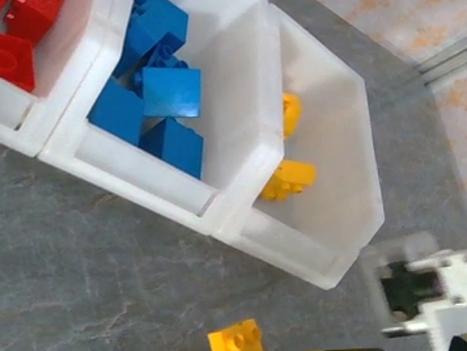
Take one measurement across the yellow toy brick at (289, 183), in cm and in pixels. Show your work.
True span ~ 3.7 cm
Endpoints: (277, 201), (304, 162)
Span in the image = sqrt((304 - 277)**2 + (201 - 162)**2) = 47 px
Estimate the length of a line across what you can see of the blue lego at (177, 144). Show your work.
True span ~ 3.8 cm
Endpoints: (150, 130), (202, 157)
Span in the image = sqrt((202 - 150)**2 + (157 - 130)**2) = 59 px
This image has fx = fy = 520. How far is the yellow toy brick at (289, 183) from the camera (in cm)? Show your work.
Depth = focal length * true span / span in the image = 520 * 3.7 / 47 = 40.9 cm
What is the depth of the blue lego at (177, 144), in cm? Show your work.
Depth = focal length * true span / span in the image = 520 * 3.8 / 59 = 33.5 cm
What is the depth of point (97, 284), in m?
0.29
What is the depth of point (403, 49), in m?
0.81
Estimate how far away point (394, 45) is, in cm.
79.8
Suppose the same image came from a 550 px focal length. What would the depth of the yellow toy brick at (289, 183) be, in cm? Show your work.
Depth = focal length * true span / span in the image = 550 * 3.7 / 47 = 43.3 cm
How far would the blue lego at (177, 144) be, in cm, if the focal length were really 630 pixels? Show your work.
Depth = focal length * true span / span in the image = 630 * 3.8 / 59 = 40.6 cm
